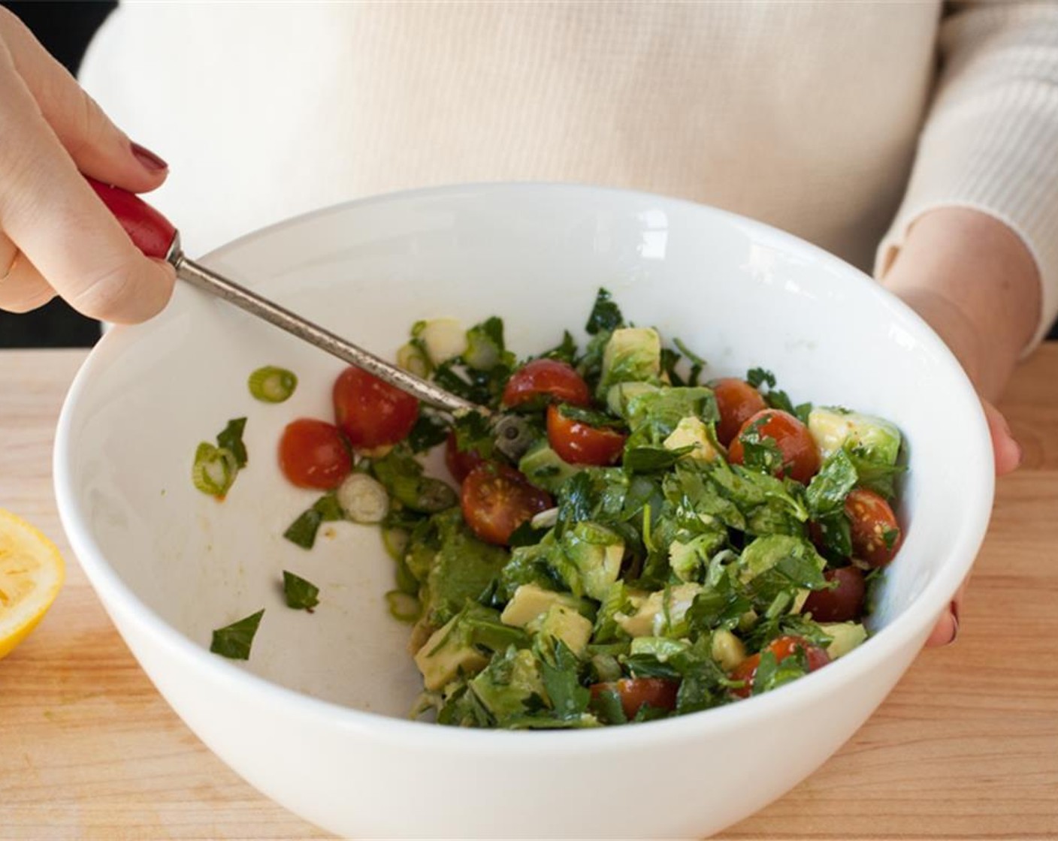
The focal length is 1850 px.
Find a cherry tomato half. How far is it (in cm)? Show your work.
Location: (780, 655)
Edge pixels: (730, 677), (818, 646)
Size in the image = sqrt((818 - 730)^2 + (677 - 646)^2) = 93 px
Real size ≈ 2.6 cm
Depth = focal length * real size / size in the image = 1850 * 2.6 / 93 = 51.7 cm
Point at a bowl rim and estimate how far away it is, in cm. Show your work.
Location: (541, 740)
Edge pixels: (71, 543), (985, 524)
Size in the image = sqrt((985 - 71)^2 + (543 - 524)^2) = 914 px
Real size ≈ 23.3 cm
Depth = focal length * real size / size in the image = 1850 * 23.3 / 914 = 47.2 cm
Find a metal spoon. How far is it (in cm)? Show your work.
Location: (293, 324)
Edge pixels: (87, 178), (525, 447)
Size in the image = sqrt((525 - 87)^2 + (447 - 178)^2) = 514 px
Real size ≈ 16.5 cm
Depth = focal length * real size / size in the image = 1850 * 16.5 / 514 = 59.4 cm
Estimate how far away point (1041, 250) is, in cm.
73.3
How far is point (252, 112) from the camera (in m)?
0.762
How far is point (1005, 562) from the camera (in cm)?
62.5
